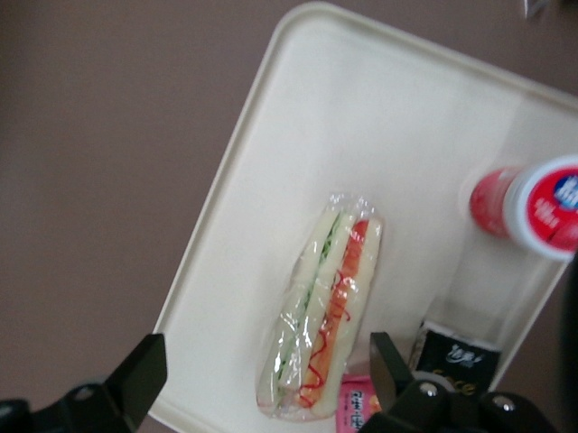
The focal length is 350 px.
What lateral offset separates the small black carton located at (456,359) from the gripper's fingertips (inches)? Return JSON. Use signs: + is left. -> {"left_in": -5.0}
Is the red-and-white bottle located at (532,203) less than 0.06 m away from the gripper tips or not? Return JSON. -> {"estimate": false}
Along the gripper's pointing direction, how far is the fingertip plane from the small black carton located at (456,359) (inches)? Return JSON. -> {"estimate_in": 3.4}
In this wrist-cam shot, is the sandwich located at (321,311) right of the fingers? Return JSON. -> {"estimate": true}
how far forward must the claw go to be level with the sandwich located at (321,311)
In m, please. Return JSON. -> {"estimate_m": 0.069}
